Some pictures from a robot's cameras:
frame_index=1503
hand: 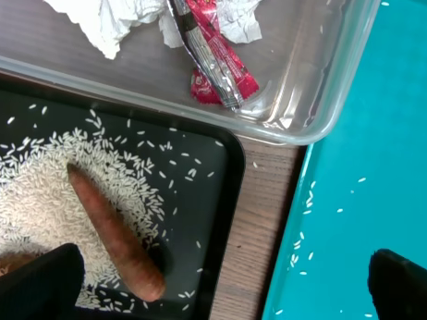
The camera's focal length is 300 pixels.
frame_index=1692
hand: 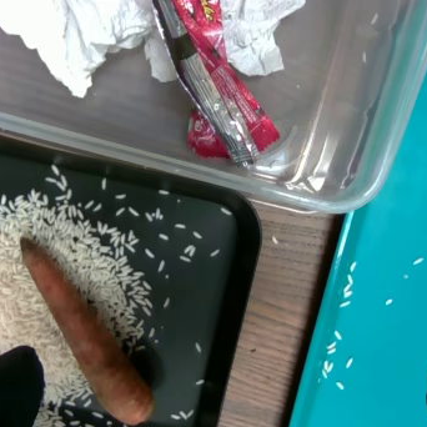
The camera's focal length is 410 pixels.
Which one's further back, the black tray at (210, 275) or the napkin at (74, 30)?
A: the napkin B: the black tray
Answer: B
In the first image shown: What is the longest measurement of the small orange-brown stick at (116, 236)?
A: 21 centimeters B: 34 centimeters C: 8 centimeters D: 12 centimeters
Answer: D
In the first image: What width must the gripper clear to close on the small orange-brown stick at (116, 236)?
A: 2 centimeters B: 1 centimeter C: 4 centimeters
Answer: A
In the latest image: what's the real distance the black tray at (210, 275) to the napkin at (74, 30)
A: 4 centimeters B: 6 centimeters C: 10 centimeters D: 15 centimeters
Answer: D
